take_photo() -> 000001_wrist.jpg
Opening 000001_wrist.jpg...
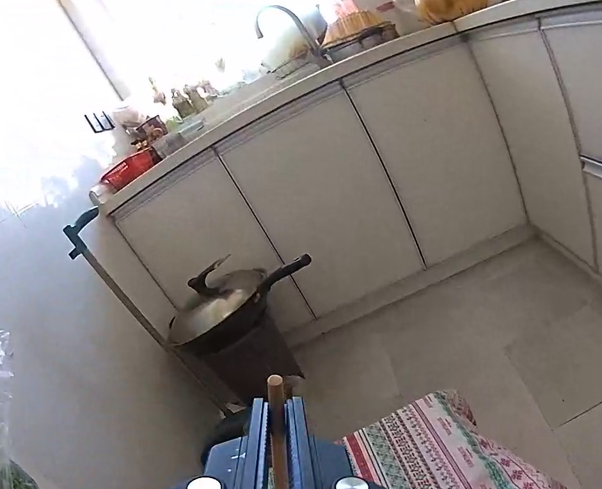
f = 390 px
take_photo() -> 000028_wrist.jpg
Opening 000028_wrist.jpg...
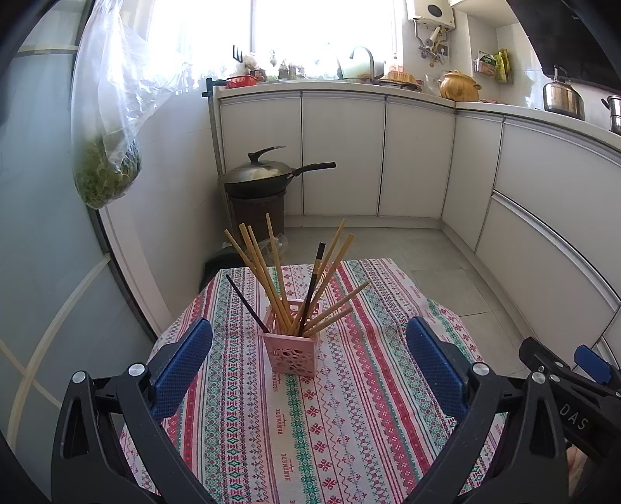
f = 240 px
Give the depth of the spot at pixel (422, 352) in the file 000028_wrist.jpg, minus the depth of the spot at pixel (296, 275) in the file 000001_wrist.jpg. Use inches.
-45.8 inches.
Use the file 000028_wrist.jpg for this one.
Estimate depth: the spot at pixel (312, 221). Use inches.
About 51.6 inches.
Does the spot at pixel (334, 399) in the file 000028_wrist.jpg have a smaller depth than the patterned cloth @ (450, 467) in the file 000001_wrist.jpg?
Yes.
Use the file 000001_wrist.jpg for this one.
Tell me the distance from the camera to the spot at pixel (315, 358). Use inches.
About 50.4 inches.
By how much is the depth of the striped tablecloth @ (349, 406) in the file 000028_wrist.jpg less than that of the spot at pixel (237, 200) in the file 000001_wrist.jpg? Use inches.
34.1 inches.
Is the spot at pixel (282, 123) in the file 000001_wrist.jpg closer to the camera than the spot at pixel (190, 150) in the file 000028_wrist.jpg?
No.
